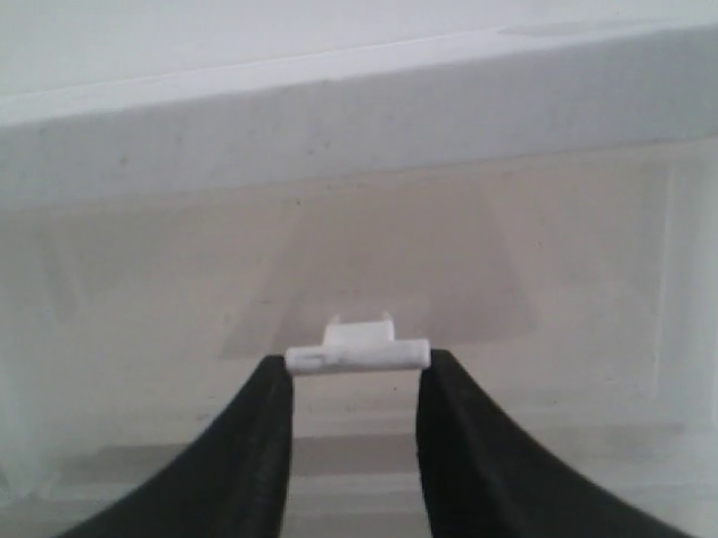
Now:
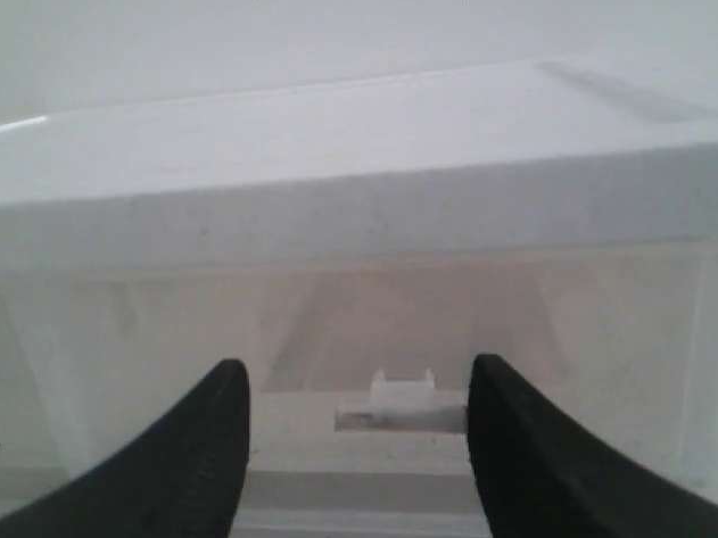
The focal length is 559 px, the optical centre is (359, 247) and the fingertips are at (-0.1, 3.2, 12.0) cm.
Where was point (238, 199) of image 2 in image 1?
[157, 120]
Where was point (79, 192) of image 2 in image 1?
out of view
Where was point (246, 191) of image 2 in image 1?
[166, 110]
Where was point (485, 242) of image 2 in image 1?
[437, 159]
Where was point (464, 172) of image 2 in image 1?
[411, 76]
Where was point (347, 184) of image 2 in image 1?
[280, 96]
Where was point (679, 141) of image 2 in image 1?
[647, 32]
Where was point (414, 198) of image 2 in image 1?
[356, 110]
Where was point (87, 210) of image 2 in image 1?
out of view
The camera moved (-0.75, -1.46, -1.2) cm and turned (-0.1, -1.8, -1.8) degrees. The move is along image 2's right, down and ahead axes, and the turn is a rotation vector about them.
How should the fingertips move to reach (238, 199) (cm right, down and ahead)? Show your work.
Same point in image 1: (157, 120)
Lens distortion: small
With the camera's turn undone = (157, 120) rotated by (0.1, 1.8, 1.8) degrees = (181, 114)
Disparity in y = 114 - 199 = -85 px
Pixels from centre = 114 - 247 = -133 px
Depth = (focal length * move down - pixels from centre * move ahead) / disparity = (559 * (-1.46) - (-133) * (-1.2)) / (-85) = (-816.14 - 159.6) / (-85) = -975.74 / (-85) = 11.5 cm
Right of the camera = (x - centre x) * depth / focal length = (238 - 359) * 11.5 / 559 = -2.5 cm
Down from the camera = (y - centre y) * depth / focal length = (199 - 247) * 11.5 / 559 = -1.0 cm
Offset = (right, down, depth) - fingertips = (-2.5, -1.0, 11.5) - (-0.1, 3.2, 12.0) = (-2.4, -4.2, -0.5) cm
Between the fingers? no
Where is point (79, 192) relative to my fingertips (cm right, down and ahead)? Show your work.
Same point in image 1: out of view, so can't triangulate
Depth by eye: about 12.6 cm
Right of the camera = (x - centre x) * depth / focal length = (79 - 359) * 12.6 / 559 = -6.3 cm
Down from the camera = (y - centre y) * depth / focal length = (192 - 247) * 12.6 / 559 = -1.2 cm
Offset = (right, down, depth) - fingertips = (-6.3, -1.2, 12.6) - (-0.1, 3.2, 12.0) = (-6.2, -4.4, 0.6) cm
Between the fingers? no
